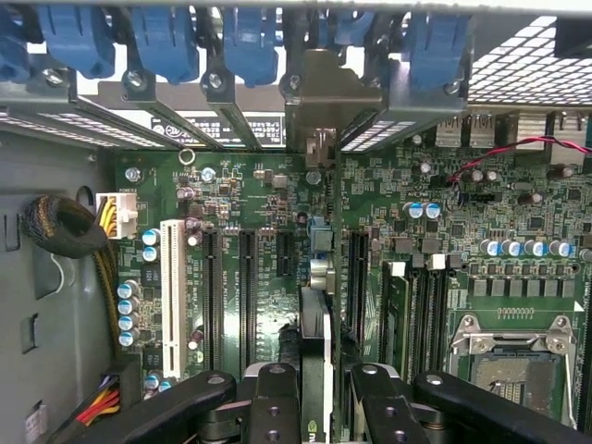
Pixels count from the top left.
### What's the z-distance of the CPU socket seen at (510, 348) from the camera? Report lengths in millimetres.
213

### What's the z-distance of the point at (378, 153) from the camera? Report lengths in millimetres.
202

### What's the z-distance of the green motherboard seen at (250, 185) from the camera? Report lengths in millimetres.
202

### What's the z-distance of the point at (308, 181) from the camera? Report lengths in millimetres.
202

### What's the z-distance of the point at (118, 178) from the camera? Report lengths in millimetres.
200

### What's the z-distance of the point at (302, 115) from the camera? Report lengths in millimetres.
105

